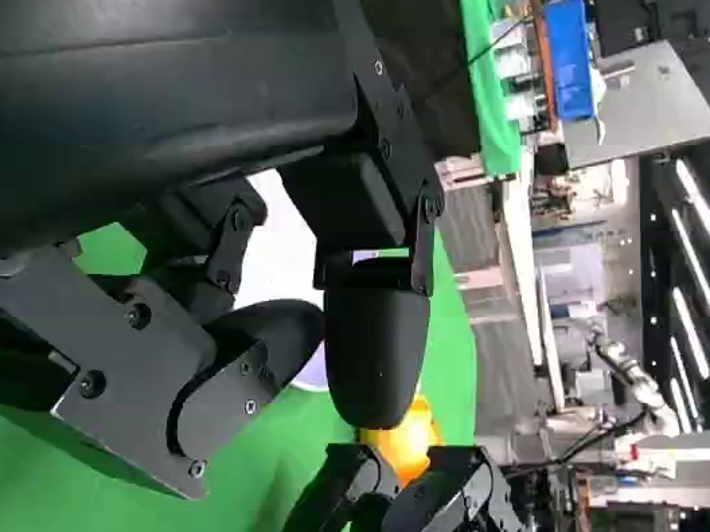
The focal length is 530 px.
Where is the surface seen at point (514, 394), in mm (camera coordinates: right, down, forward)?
(886, 718, 2913)

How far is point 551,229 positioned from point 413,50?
476.8cm

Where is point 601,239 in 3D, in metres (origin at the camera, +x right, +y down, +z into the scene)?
(2.417, -0.257, 5.127)

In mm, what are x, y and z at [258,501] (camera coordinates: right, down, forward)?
(-46, 113, 251)

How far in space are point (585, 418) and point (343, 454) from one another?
2789mm

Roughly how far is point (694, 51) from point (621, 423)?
1.653 m

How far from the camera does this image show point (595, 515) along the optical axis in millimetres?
2923

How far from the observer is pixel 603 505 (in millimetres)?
2980

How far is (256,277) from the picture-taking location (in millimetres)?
274

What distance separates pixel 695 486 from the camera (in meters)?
4.372

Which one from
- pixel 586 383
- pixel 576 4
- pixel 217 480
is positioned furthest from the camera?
pixel 586 383

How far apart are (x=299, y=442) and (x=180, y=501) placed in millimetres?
95

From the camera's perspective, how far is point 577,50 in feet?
3.508

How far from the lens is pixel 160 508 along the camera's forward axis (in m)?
0.197

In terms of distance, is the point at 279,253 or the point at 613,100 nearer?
the point at 279,253

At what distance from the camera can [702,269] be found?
4623mm

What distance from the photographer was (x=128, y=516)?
18.3 cm

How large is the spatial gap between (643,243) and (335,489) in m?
5.447

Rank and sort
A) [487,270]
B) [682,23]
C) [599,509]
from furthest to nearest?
[599,509] > [682,23] > [487,270]

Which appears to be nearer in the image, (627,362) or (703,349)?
(627,362)

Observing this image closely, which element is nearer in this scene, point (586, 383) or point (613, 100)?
point (613, 100)

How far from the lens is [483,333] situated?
171.67 inches

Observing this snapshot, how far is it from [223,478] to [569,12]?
113.5 cm
